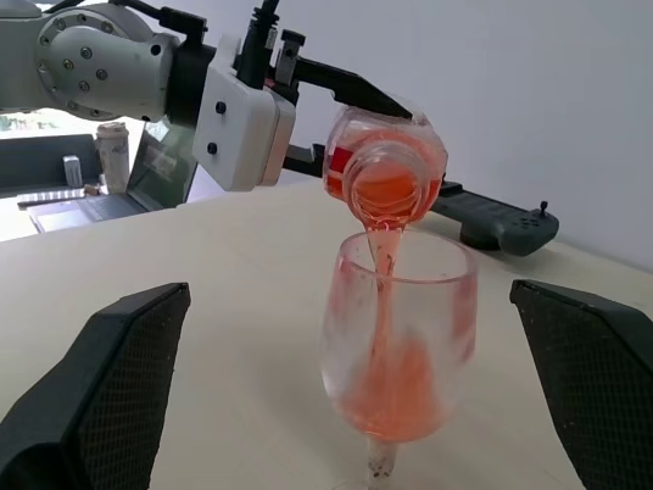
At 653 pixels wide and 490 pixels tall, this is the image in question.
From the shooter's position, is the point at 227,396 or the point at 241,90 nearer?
the point at 241,90

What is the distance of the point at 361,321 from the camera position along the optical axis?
0.635 ft

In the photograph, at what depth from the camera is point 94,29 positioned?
0.24m

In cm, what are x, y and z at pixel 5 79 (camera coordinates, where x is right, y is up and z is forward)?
(-16.7, 8.6, 24.0)

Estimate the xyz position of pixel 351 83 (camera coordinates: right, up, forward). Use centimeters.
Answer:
(1.3, 8.4, 25.3)

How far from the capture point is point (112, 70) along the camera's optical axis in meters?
0.25

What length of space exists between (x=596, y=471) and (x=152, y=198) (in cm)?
107.7

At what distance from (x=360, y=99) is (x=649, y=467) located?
0.727ft

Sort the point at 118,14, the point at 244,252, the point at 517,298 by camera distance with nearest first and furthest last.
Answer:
the point at 517,298 → the point at 118,14 → the point at 244,252

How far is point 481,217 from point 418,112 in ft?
1.22

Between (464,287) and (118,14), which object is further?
(118,14)

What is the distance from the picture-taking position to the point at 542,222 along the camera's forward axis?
1.920ft

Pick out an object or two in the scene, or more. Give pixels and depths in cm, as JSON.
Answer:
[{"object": "bottle", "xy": [383, 170], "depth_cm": 22.8}]

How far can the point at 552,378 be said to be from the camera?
9.0cm

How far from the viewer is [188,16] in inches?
9.94

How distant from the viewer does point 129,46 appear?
24.6 centimetres

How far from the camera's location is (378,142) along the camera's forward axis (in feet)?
0.77

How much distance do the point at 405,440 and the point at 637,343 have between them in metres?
0.16
